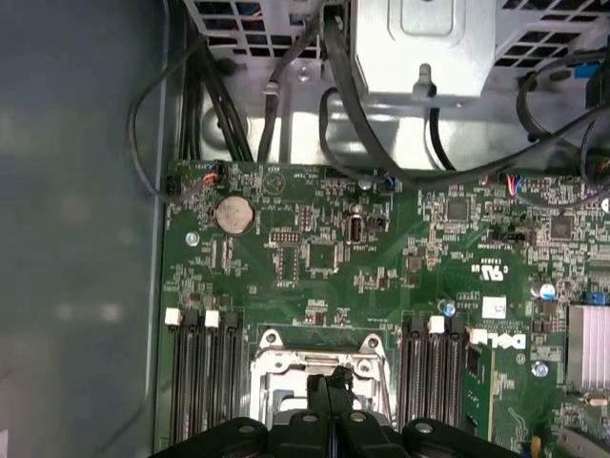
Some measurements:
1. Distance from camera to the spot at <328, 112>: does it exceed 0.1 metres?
yes
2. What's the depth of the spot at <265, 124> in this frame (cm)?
about 22.6 centimetres
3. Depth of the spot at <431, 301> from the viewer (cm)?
about 20.9 centimetres
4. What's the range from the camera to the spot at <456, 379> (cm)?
about 20.4 centimetres
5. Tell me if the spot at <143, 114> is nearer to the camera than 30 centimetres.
yes
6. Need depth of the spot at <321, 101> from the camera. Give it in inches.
about 8.8 inches
